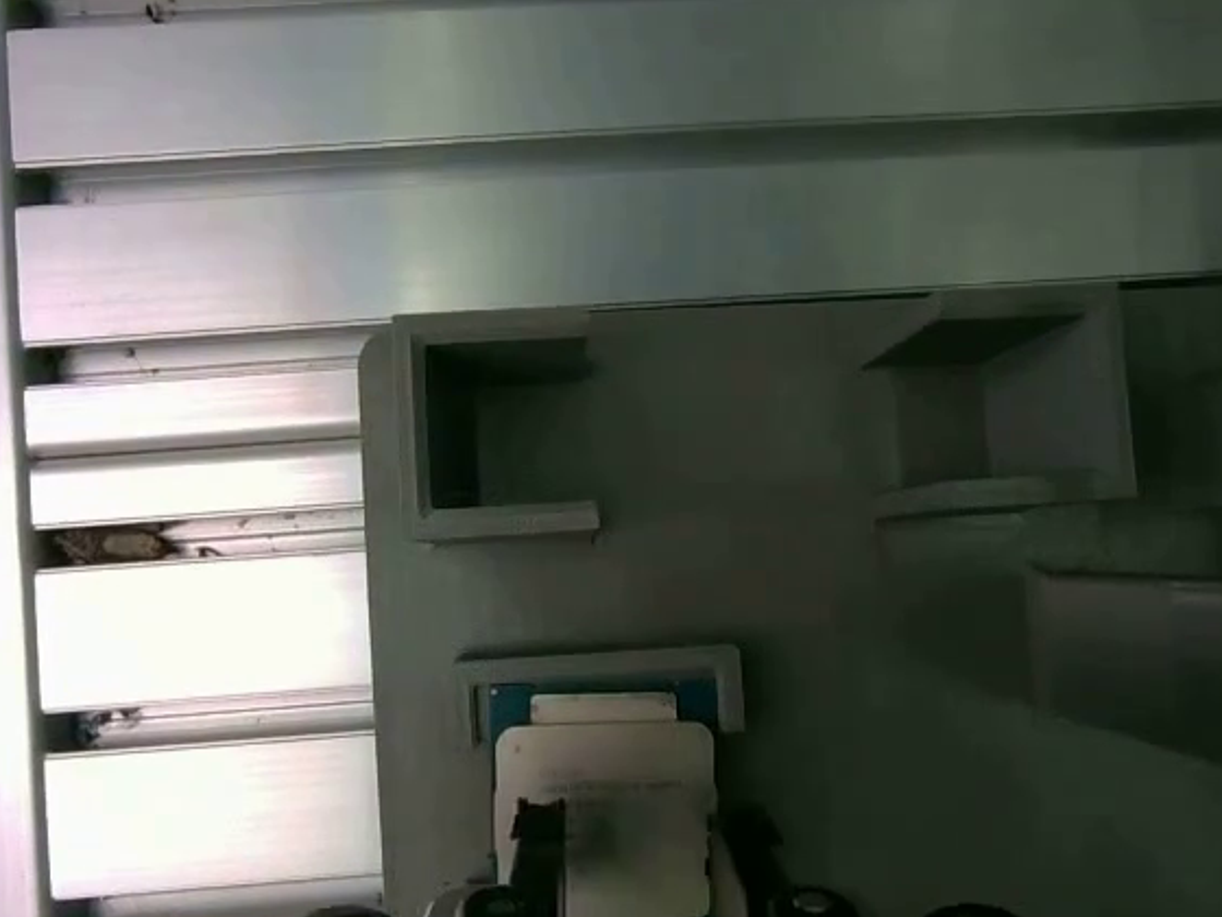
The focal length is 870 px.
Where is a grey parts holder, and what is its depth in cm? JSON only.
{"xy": [476, 374], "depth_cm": 17.2}
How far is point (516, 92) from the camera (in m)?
0.192
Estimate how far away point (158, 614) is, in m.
0.186
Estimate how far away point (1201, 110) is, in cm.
19.9
